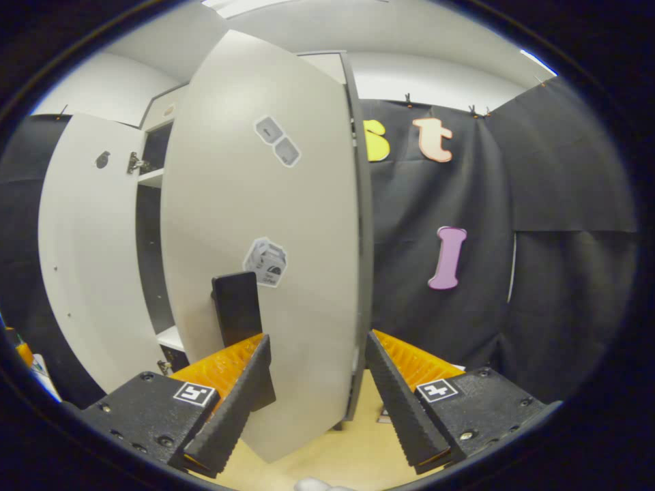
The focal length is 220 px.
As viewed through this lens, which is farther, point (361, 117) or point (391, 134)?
point (391, 134)

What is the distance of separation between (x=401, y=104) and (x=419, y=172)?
45.0cm

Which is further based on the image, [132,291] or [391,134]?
[391,134]

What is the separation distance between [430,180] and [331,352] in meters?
0.850

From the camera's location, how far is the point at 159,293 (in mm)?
425

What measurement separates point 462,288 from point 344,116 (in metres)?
0.897

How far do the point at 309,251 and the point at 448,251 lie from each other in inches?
30.56

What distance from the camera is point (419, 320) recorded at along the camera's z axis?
0.856 meters

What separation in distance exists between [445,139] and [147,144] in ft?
3.716

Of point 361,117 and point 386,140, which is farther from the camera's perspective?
point 386,140

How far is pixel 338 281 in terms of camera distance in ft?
0.970

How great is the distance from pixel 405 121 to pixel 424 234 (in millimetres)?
616

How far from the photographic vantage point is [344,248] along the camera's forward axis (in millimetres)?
296

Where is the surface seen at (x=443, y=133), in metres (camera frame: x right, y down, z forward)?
(0.569, -0.606, 0.800)

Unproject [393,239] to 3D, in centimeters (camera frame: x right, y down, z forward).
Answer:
(27.2, -3.1, 86.6)

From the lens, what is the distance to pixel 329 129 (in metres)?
0.274

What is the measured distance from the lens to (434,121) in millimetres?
805

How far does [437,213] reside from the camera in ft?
2.723

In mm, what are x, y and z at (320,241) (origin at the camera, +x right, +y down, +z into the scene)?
(-9, -6, 278)

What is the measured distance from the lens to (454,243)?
820 millimetres

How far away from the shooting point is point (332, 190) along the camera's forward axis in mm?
282
